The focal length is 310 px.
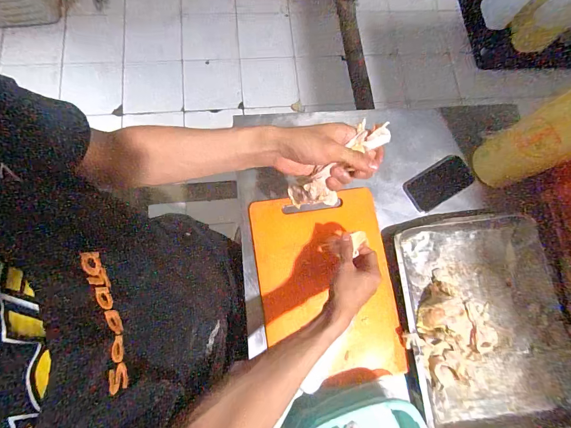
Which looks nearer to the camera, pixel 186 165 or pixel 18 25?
pixel 186 165

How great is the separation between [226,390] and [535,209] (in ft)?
2.102

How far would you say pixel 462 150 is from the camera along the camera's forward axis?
2.198 ft

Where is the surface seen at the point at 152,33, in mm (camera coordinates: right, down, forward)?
(-713, -965, 1653)

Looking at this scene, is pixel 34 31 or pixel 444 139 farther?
pixel 34 31

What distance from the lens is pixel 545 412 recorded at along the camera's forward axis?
0.543 meters

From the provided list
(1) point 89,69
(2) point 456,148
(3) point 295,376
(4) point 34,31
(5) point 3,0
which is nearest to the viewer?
(3) point 295,376

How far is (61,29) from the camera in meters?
1.568

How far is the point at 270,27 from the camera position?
1.616 meters

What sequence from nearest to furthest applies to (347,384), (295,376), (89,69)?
(295,376), (347,384), (89,69)

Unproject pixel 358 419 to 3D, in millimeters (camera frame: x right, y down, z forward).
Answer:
(125, 349, 526)

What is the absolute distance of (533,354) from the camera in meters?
0.574

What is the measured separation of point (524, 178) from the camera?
0.609m

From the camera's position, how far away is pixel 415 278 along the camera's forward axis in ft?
1.974

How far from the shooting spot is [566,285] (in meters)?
0.592

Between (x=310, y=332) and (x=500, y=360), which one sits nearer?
(x=310, y=332)

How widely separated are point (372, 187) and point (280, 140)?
331 millimetres

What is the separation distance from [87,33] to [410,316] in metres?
1.995

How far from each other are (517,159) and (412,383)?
1.525 feet

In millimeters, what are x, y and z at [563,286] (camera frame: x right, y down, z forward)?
(531, 139, 593)

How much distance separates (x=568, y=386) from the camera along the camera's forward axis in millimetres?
557

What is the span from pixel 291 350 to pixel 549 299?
534 mm

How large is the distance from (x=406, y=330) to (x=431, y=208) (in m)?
0.249
